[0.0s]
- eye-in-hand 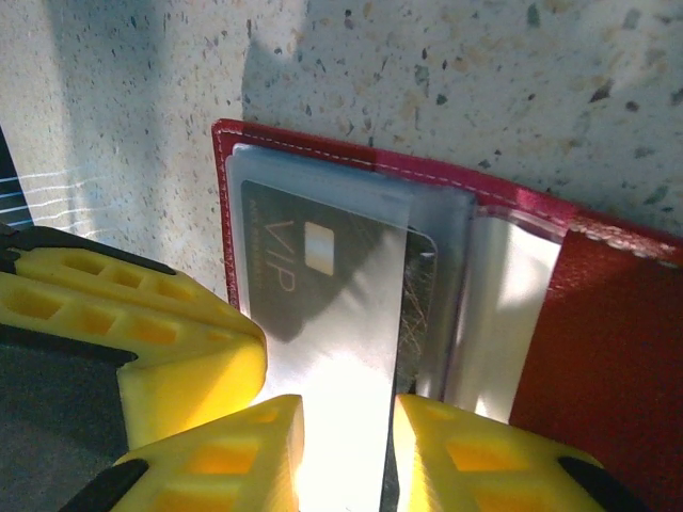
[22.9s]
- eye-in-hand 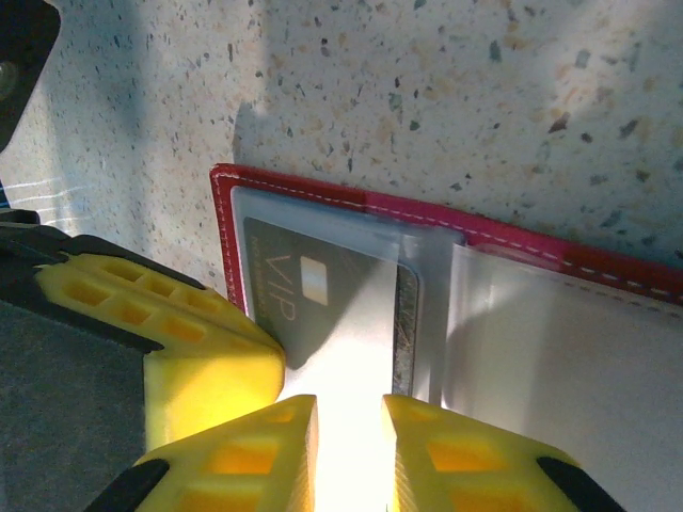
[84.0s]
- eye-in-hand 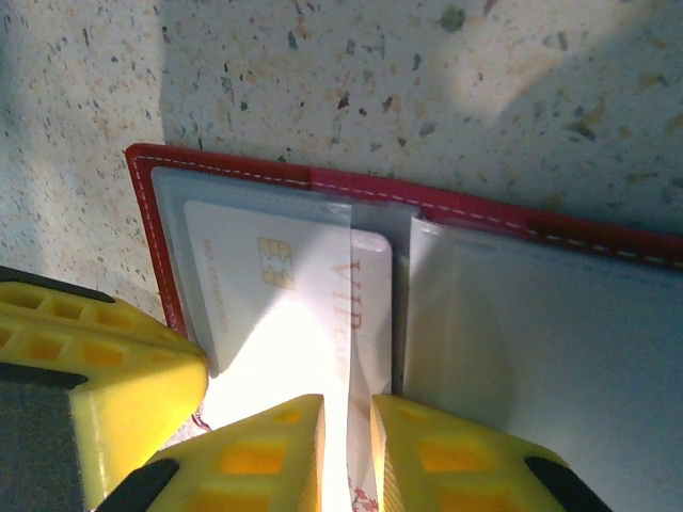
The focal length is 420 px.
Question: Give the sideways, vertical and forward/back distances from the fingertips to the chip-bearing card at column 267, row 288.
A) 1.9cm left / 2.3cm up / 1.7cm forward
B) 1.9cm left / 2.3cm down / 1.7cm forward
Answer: A

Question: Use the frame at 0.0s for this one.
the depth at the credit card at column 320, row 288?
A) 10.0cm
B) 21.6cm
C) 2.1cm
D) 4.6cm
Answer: A

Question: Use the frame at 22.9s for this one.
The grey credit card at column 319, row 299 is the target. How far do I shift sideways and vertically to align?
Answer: 0.7cm left / 1.7cm up

